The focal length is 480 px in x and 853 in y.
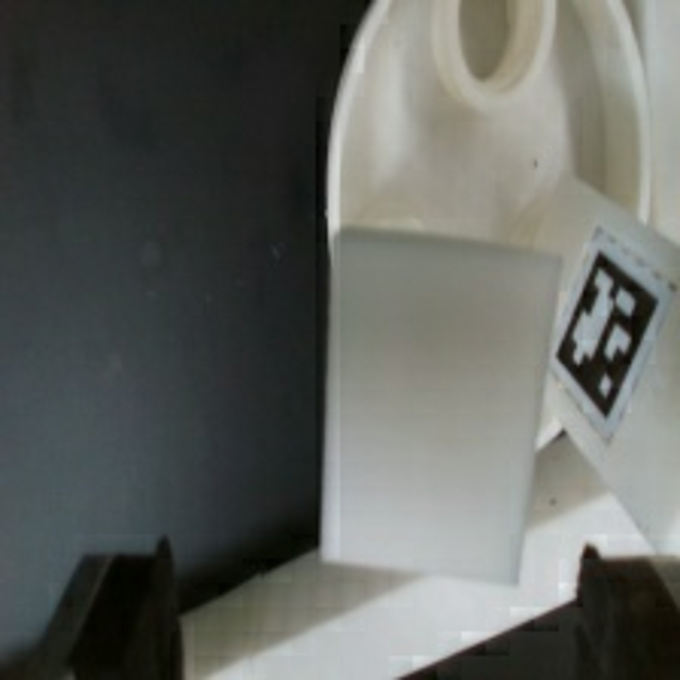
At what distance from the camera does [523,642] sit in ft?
0.685

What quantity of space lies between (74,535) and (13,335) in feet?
0.165

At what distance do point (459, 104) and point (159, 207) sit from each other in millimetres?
109

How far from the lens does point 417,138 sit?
166mm

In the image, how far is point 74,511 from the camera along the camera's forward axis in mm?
194

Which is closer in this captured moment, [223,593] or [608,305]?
[608,305]

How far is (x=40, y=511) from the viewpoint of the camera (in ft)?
0.634

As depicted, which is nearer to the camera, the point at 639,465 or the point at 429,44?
the point at 639,465

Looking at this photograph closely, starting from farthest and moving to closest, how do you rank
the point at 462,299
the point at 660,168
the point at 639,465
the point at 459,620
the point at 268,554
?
the point at 268,554 → the point at 459,620 → the point at 660,168 → the point at 639,465 → the point at 462,299

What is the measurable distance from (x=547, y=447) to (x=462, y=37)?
3.62 inches

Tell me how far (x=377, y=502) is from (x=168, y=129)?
0.416ft

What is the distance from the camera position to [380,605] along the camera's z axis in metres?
0.170

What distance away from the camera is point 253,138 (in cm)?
17.3

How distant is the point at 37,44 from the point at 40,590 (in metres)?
0.122

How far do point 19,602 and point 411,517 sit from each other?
19.4cm

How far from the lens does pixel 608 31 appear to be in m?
0.150

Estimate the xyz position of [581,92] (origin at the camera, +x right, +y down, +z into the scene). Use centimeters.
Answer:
(7.8, -4.5, 15.9)

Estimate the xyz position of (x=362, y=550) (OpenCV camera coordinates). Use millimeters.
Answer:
(3, 21, 83)

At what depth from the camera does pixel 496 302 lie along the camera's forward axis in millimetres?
74

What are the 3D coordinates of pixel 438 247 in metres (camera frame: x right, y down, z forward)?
(0.014, -0.007, 0.073)

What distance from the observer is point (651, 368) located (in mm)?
111

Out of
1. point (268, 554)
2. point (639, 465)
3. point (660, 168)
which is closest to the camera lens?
point (639, 465)

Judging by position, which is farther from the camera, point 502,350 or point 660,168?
point 660,168
